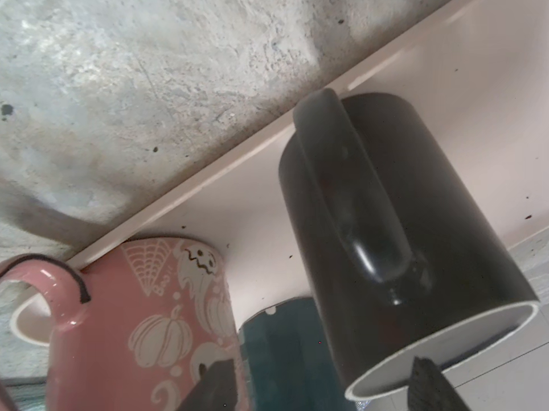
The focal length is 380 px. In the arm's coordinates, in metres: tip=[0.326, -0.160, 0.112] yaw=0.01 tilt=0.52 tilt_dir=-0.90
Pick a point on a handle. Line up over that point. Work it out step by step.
Handle: at (366, 222)
Where the gripper would land: (236, 101)
Offset right in the image ≈ 0.022 m
Offset up in the image ≈ 0.017 m (as if seen from straight overhead; perspective puts the point's pixel below the landing spot)
Image right, in the arm's axes = (cos(yaw), sin(yaw)) = (cos(0.01), sin(0.01)) = (1.000, 0.010)
Image up, in the arm's axes = (-sin(yaw), cos(yaw)) = (-0.010, 1.000)
Move = offset right × image right + offset up × image up = 0.022 × (1.000, 0.010) + 0.017 × (-0.010, 1.000) = (0.022, 0.017) m
Goal = tip + move = (0.326, -0.160) + (0.022, 0.017) = (0.348, -0.143) m
Distance to move = √(0.022² + 0.017²) = 0.028 m
Lined up to begin with (within 0.02 m)? 0.028 ≥ 0.02, so no
